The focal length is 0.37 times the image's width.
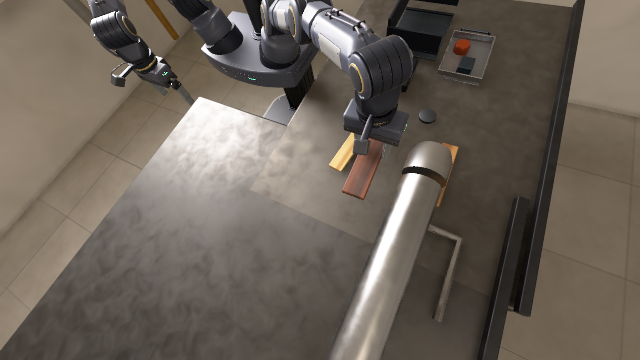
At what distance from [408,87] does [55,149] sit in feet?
8.733

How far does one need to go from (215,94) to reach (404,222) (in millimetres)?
2112

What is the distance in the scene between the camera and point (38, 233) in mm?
1868

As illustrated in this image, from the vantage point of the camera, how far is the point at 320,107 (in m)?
0.973

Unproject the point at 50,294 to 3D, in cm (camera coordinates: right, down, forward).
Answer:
(-87.8, 37.3, 82.1)

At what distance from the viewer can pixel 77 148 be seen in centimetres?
213.5

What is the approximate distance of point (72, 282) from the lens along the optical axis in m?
0.827

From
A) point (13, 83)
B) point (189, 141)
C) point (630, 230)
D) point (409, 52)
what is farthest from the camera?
point (13, 83)

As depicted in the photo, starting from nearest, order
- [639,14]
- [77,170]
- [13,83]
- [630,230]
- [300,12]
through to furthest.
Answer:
[300,12]
[639,14]
[630,230]
[13,83]
[77,170]

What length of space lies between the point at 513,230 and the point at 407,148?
1.218 ft

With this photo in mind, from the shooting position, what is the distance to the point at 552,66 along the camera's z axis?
896mm

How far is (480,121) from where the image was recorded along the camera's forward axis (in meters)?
0.849

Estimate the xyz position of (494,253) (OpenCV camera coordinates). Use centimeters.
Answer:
(47.3, 19.9, 68.3)

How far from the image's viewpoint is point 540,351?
1.184 m

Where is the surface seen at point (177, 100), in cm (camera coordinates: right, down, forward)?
(-126.0, -70.3, 222.8)

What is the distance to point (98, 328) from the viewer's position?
75.5 centimetres

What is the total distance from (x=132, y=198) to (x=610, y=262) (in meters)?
2.229

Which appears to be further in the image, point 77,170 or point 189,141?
point 77,170

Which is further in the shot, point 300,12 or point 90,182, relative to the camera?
point 90,182

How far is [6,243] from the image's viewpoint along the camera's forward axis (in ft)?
6.146

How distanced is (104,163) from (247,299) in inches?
82.38

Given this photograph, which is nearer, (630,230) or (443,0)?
(443,0)

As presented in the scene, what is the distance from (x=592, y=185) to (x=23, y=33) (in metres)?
3.653
